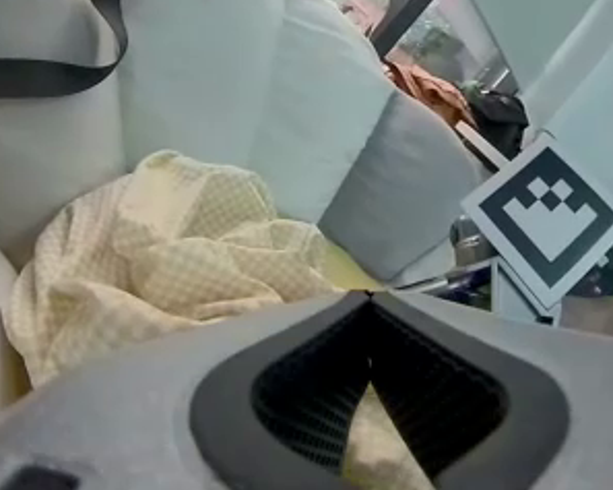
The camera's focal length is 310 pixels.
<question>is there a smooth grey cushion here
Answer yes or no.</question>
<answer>Yes</answer>
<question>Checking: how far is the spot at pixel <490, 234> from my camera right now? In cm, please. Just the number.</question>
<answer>13.6</answer>
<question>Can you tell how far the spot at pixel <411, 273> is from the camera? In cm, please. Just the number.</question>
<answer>48.1</answer>
